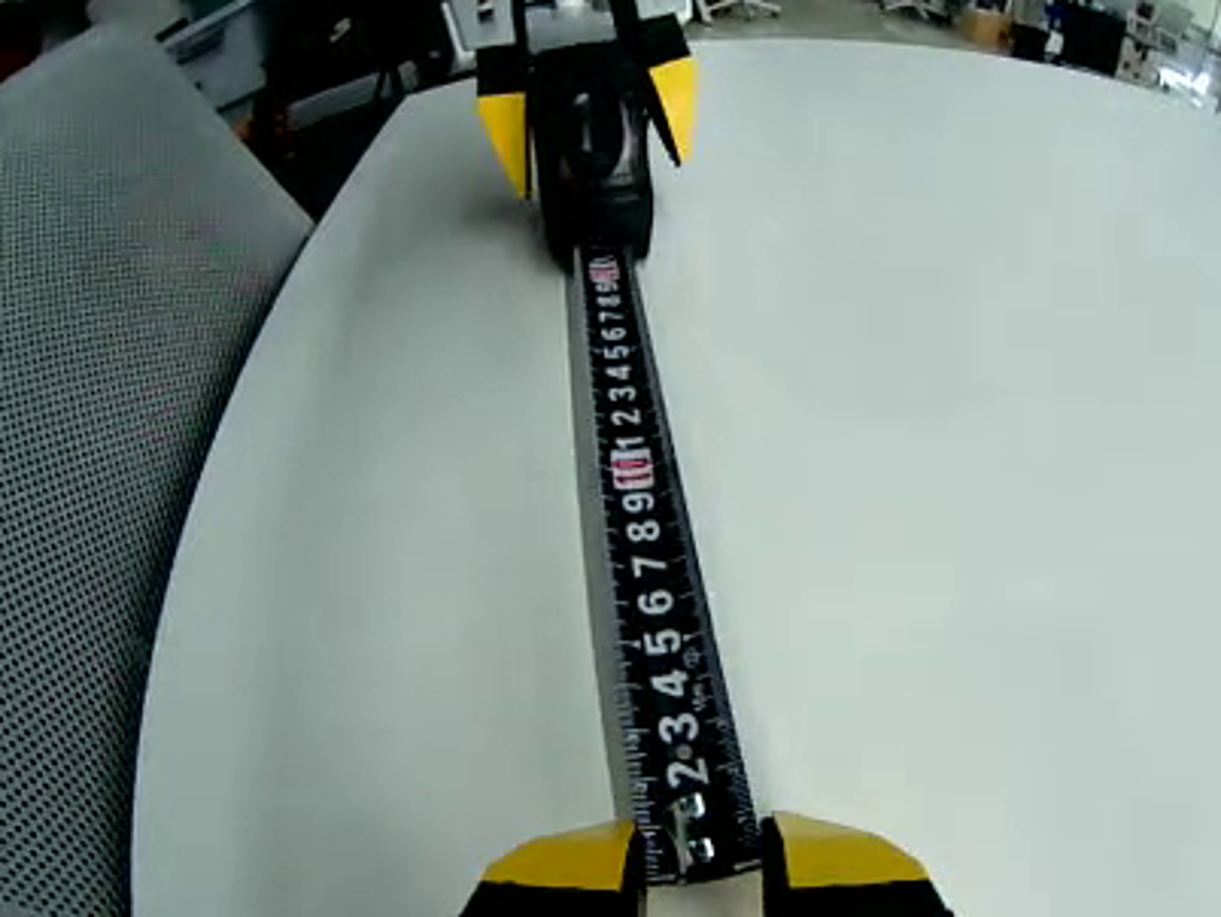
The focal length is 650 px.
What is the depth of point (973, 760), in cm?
13.2
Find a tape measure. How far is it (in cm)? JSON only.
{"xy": [694, 806], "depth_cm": 11.5}
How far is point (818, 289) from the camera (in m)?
0.233
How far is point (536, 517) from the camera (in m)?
0.177
